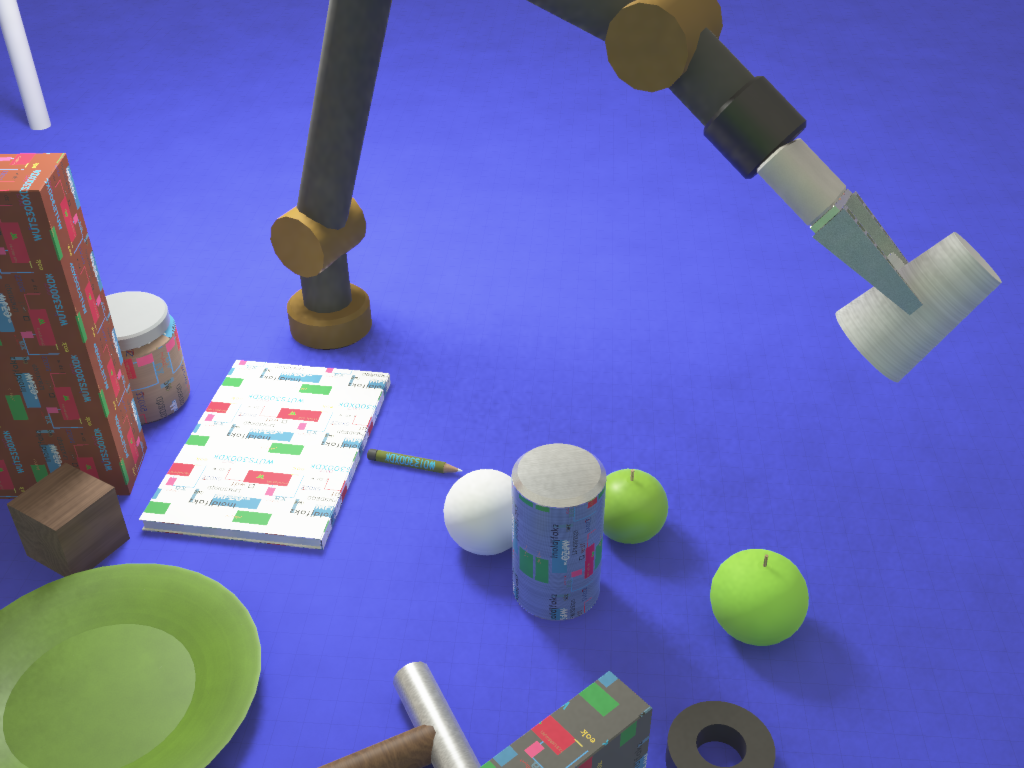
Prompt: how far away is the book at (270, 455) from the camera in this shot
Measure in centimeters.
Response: About 93.5cm

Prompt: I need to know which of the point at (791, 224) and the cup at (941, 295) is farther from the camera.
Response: The point at (791, 224)

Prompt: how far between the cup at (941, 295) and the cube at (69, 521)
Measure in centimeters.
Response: About 65.1cm

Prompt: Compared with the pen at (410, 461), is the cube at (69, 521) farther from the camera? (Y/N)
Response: N

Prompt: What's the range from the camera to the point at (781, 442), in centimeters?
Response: About 96.2cm

